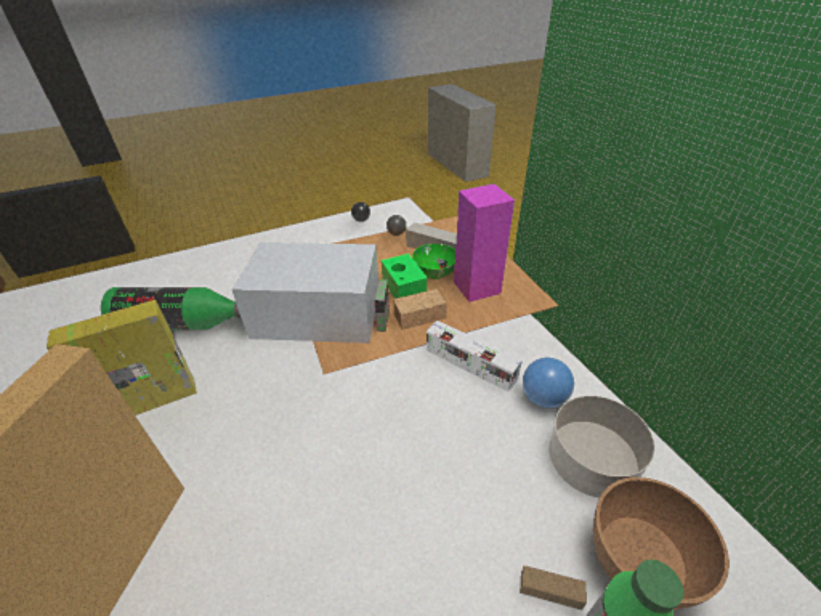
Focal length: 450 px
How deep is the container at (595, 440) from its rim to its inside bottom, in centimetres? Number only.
4.8
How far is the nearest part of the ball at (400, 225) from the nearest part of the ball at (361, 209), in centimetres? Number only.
5.8
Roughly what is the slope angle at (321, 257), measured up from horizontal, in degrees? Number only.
0
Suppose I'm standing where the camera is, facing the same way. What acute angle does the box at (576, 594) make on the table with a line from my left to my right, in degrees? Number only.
15
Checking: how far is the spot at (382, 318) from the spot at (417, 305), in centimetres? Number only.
6.0
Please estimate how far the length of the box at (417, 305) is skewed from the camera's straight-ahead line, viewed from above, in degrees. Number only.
71
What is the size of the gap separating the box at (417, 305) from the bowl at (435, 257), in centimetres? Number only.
5.5
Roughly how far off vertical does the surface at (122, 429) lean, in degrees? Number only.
0
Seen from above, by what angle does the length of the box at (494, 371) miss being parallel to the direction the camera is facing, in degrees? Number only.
53
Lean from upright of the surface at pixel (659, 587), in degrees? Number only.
90
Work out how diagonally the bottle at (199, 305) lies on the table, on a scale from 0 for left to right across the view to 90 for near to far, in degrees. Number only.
2
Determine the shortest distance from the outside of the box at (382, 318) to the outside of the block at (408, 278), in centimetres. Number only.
2.0
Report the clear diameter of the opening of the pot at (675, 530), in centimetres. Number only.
10.6
